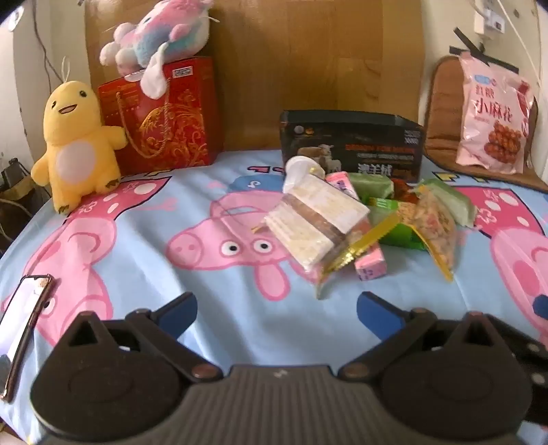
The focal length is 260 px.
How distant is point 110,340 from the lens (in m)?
0.065

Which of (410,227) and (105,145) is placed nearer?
(410,227)

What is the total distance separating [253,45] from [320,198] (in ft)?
1.284

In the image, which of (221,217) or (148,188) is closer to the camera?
(221,217)

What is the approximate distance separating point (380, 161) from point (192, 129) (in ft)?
1.014

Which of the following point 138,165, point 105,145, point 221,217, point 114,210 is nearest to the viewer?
point 221,217

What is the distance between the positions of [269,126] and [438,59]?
0.405 metres

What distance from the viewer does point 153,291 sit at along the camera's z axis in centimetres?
19.9

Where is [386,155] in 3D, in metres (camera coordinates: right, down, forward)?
(0.146, -0.108, 0.317)

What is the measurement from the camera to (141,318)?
0.082 meters

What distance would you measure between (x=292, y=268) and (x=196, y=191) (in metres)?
0.194

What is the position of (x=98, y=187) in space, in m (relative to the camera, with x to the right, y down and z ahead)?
(-0.318, -0.083, 0.360)

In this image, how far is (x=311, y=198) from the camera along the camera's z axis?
20.8cm

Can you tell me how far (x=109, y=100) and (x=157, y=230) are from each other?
1.007ft

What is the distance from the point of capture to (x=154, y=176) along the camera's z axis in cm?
41.2

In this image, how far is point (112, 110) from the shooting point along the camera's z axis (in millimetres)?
353

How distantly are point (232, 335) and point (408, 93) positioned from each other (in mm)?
533

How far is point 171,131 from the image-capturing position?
393 mm

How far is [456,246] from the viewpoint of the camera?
8.61 inches

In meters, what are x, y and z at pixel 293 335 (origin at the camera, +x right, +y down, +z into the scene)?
(0.009, 0.069, 0.165)

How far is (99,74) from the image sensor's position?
41.0 centimetres

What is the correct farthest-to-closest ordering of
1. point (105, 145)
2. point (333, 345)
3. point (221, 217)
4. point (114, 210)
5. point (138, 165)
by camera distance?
point (138, 165) > point (105, 145) > point (114, 210) > point (221, 217) > point (333, 345)

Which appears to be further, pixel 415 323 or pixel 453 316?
pixel 453 316
